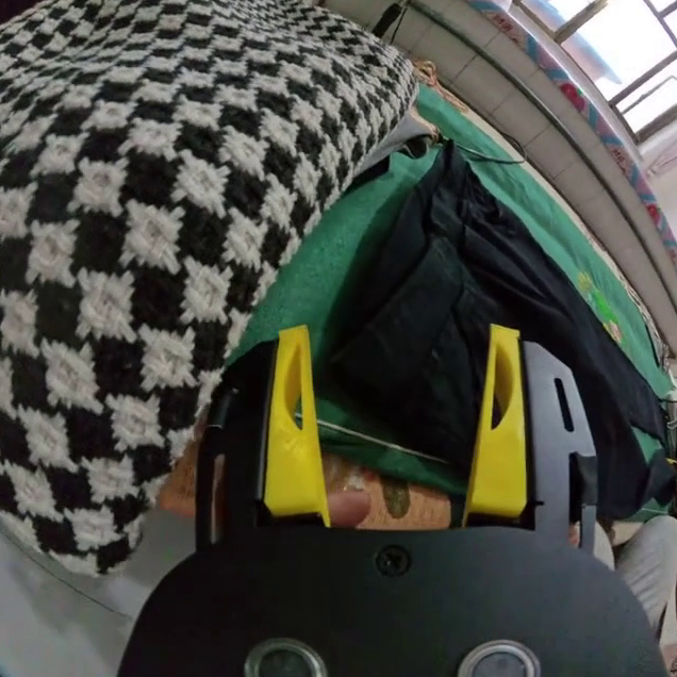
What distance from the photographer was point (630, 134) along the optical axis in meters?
1.793

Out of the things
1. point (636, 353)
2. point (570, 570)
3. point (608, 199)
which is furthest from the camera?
point (608, 199)

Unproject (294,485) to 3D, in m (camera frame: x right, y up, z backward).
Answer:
(-0.012, -0.036, -0.070)

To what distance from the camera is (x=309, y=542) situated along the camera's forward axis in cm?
5.1

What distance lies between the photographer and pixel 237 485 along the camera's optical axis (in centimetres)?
7.1

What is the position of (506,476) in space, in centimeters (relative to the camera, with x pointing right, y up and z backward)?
(3.9, -3.4, -6.1)

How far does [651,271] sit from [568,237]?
1.496 metres

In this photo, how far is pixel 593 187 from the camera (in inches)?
40.05

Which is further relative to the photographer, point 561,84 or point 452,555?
point 561,84

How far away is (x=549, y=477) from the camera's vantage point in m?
0.057

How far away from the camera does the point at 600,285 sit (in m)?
0.613

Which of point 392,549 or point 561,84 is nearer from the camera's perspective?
point 392,549

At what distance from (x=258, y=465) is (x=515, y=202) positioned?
709 millimetres

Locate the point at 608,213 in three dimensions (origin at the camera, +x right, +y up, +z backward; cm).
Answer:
(139.9, 68.2, -107.1)

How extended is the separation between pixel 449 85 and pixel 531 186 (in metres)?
0.826

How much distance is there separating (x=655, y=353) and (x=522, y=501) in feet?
4.446

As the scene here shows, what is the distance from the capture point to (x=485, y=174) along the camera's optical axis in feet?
1.688

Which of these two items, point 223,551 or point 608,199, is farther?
point 608,199

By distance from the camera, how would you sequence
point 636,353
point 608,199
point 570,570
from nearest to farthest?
point 570,570
point 636,353
point 608,199

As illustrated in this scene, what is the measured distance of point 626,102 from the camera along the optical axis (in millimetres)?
1597

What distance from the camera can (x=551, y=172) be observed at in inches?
42.51

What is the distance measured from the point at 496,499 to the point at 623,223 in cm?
191.1
